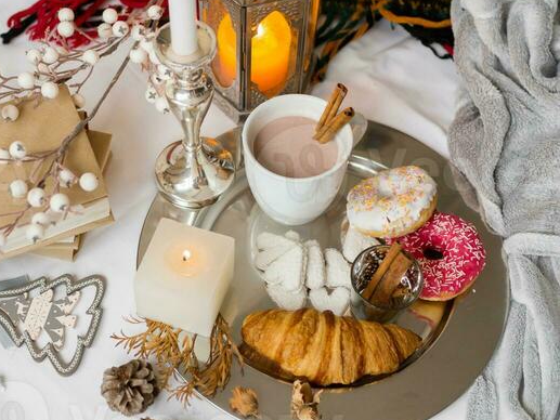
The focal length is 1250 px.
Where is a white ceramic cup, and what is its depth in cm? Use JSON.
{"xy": [298, 188], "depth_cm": 103.3}
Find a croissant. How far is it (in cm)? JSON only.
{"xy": [323, 345], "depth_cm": 100.1}
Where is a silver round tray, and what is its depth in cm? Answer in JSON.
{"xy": [433, 320], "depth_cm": 104.5}
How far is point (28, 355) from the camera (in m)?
1.05
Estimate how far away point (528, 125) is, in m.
1.11
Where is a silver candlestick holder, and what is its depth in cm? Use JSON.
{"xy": [189, 106], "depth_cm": 104.6}
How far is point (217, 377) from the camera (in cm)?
101.6
